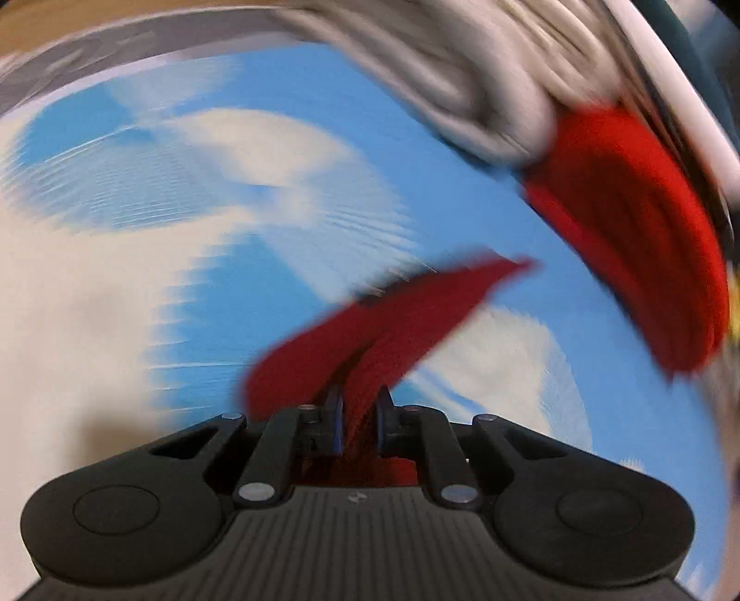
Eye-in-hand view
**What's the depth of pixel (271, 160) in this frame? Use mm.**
Approximately 256 millimeters.

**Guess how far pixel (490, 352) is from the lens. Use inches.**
I'd estimate 10.1 inches.

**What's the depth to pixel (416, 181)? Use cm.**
It's about 32.9 centimeters away.

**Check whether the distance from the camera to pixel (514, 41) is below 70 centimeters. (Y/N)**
Y

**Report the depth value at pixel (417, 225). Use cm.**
About 29.2 centimeters from the camera.

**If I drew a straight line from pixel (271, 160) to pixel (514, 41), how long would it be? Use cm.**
Best guess: 38.1 centimeters.

